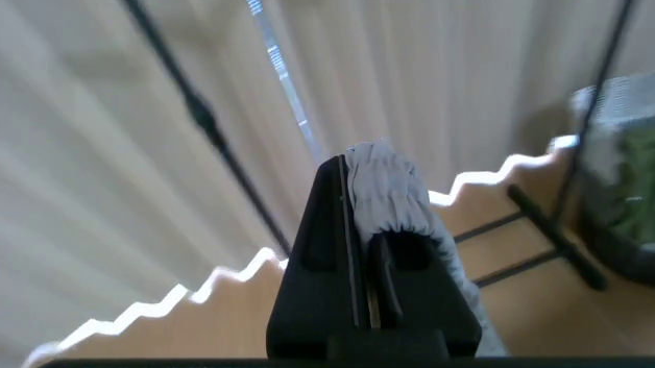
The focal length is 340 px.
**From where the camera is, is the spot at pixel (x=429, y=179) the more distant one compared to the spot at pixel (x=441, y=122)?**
yes

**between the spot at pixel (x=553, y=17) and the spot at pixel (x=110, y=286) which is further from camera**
the spot at pixel (x=110, y=286)

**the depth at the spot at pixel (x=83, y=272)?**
1.045 metres

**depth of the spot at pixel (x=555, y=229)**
1.019 metres

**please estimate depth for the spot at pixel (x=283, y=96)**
0.803 metres

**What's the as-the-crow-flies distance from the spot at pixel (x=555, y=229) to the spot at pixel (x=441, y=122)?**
0.479 metres

